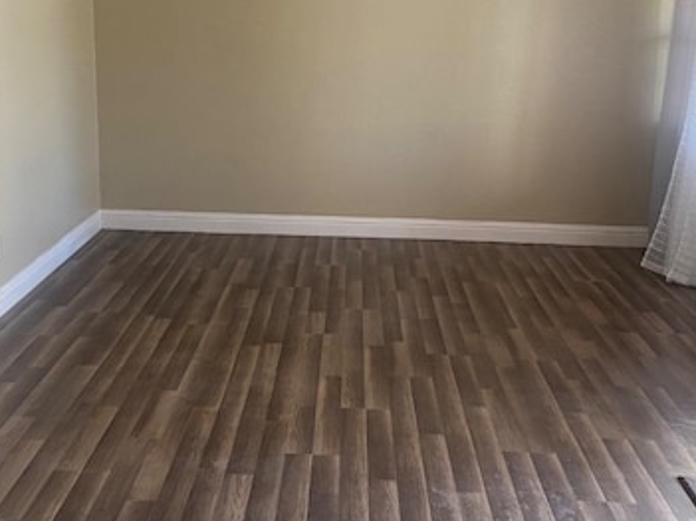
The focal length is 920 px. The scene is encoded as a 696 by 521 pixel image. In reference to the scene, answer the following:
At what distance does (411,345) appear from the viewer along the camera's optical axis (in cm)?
427

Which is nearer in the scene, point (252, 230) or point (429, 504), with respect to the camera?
point (429, 504)

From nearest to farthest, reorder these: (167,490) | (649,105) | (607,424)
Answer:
(167,490)
(607,424)
(649,105)

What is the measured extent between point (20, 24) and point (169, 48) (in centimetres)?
145

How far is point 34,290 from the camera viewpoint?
4835mm

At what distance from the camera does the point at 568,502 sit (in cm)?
298

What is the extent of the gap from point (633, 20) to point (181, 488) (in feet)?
14.1

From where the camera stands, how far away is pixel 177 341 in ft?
13.8

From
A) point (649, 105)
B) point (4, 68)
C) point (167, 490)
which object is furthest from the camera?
point (649, 105)

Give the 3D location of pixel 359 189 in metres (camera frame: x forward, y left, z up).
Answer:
(6.16, -0.08, 0.48)

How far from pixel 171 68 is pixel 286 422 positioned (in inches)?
128

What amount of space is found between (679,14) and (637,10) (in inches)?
14.2

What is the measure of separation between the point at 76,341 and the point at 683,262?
335 cm

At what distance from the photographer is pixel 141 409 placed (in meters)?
3.49

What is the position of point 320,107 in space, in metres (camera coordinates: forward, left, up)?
(6.01, 0.19, 1.00)

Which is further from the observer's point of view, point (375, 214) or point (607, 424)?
point (375, 214)

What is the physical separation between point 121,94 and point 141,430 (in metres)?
3.26

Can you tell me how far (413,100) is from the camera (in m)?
5.98

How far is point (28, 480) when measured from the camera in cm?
294

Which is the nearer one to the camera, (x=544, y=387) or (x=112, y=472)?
(x=112, y=472)

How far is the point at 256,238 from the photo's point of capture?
608cm

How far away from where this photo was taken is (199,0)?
19.1ft

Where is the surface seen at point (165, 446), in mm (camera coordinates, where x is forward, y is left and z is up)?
(3203, 638, -649)
